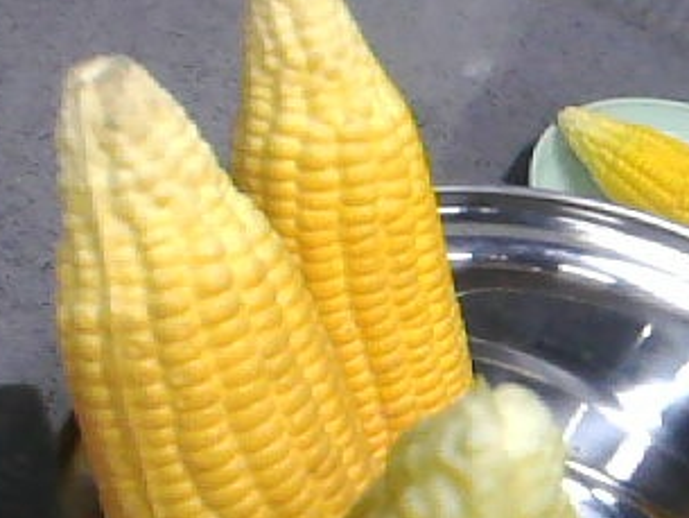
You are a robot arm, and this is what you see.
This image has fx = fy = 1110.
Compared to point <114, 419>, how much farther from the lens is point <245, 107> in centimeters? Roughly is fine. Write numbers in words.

Three centimetres.

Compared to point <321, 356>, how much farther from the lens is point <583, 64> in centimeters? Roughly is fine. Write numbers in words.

Forty-two centimetres.

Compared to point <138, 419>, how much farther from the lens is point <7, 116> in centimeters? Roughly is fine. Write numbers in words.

Twenty-nine centimetres.

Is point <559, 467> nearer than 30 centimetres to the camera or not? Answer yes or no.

Yes.

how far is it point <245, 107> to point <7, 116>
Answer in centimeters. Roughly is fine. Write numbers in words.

Twenty-eight centimetres.

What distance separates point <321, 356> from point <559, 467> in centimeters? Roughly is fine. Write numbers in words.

Eight centimetres.

